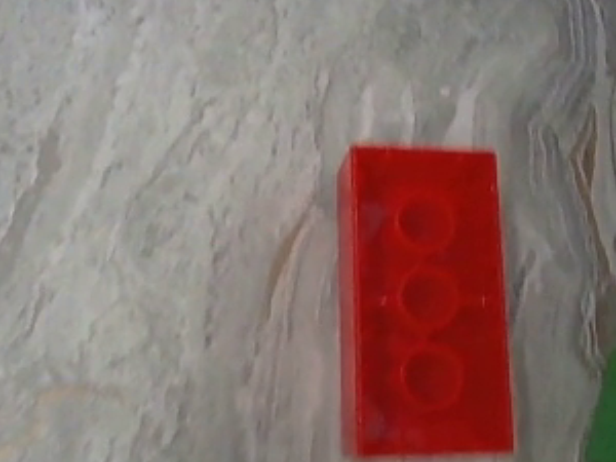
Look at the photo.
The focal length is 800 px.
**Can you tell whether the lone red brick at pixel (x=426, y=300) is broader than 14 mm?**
Yep.

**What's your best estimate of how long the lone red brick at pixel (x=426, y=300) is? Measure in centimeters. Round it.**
6 cm.

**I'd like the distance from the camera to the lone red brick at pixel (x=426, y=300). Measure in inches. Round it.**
6 in.

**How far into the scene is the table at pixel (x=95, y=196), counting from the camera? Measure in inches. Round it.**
7 in.

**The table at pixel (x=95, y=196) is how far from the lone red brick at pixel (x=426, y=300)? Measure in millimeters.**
76 mm.

